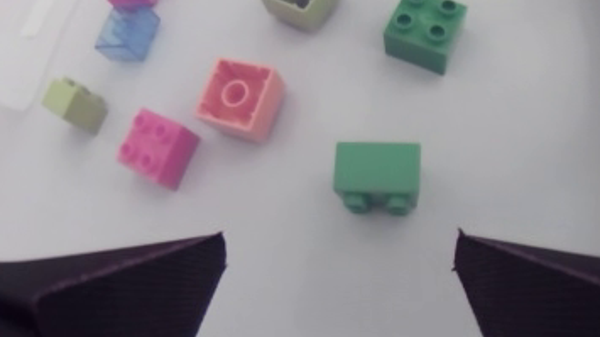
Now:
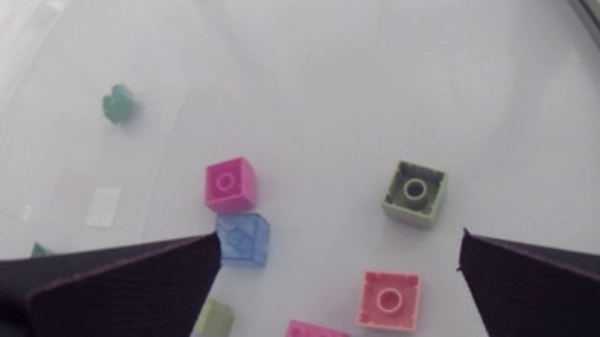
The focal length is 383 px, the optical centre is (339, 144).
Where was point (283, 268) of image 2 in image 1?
[159, 61]
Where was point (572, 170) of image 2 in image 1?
[503, 7]
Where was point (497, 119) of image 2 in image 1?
out of view
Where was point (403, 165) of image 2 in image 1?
out of view
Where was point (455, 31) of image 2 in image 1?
out of view
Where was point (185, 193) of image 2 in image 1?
out of view
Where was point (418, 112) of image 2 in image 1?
out of view
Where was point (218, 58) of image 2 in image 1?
out of view
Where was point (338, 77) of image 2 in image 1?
out of view
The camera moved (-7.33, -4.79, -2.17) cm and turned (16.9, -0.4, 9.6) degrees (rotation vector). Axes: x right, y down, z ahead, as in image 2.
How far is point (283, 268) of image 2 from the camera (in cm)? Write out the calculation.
Same point in image 1: (159, 61)
Lens distortion: too large to triangulate
Depth ~ 23.7 cm
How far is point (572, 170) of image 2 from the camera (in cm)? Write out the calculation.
Same point in image 1: (503, 7)
Lens distortion: too large to triangulate
Depth ~ 22.1 cm
